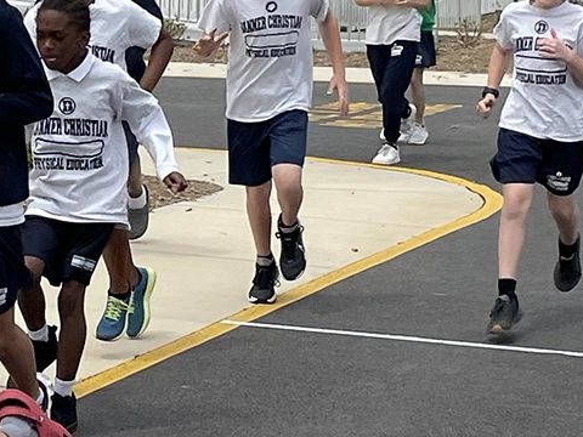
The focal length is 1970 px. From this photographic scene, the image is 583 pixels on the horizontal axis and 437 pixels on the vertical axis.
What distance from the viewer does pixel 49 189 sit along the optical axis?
732 centimetres

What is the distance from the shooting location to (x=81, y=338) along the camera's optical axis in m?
7.26

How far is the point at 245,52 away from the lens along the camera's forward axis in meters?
9.76

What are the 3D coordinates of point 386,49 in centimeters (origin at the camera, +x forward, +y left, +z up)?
(1517, -72, 129)

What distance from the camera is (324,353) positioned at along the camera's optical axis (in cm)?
871

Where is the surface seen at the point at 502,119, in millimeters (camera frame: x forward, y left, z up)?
(9511, -998, 470)

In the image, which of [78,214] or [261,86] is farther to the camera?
[261,86]

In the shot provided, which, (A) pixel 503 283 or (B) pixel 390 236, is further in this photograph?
(B) pixel 390 236

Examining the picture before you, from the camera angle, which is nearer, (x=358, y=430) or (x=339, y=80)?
(x=358, y=430)

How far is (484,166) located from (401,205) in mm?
2256

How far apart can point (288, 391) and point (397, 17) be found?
748 centimetres

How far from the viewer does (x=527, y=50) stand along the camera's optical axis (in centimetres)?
942

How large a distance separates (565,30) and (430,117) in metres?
9.06

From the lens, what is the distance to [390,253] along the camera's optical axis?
37.4 ft

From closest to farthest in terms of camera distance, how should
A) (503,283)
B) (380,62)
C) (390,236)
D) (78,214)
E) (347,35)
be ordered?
(78,214) < (503,283) < (390,236) < (380,62) < (347,35)

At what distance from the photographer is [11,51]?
20.2 ft

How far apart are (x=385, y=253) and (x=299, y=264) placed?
5.17ft

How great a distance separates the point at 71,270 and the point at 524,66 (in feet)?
9.82

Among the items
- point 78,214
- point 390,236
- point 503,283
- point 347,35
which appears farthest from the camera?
point 347,35

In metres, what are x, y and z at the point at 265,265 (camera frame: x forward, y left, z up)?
(9.80, 0.13, -0.23)

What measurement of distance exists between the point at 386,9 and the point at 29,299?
8253mm

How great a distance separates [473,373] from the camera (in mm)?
8389

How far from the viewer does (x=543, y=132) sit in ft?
30.7
